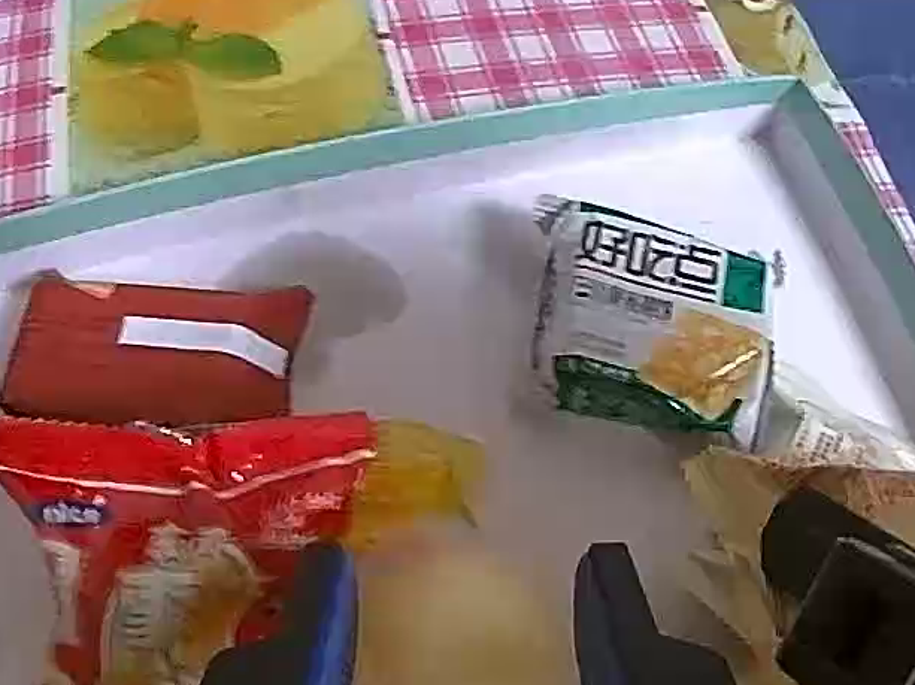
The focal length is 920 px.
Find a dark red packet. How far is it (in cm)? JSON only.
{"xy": [150, 348], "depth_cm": 22.4}
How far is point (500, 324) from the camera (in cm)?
26.6
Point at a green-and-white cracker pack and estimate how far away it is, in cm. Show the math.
Position in the image: (657, 324)
Edges: (539, 299), (771, 349)
Size in pixels = √((771 − 539)² + (349 − 299)²) = 237 px
Actual size ≈ 6.5 cm
Depth = focal length × actual size / size in pixels = 920 × 6.5 / 237 = 25.2 cm
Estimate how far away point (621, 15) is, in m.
0.334
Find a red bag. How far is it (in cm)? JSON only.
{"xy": [161, 563], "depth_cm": 13.7}
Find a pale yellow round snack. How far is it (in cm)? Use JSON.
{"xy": [453, 661], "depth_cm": 11.3}
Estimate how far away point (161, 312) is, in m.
0.229
